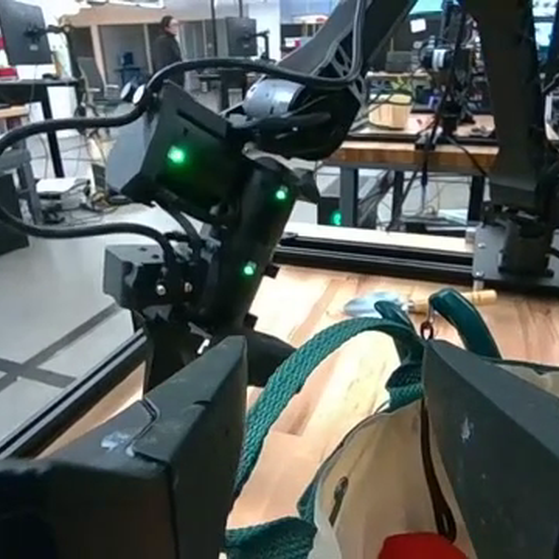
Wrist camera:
Compared with the fingertips, the bag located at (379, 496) sits off to the side by 0.033 m right.
Measured from the camera, the bag is 0.259 m away.
In the tool frame, the up-or-down offset from the tool line to the bag is 0.136 m down.
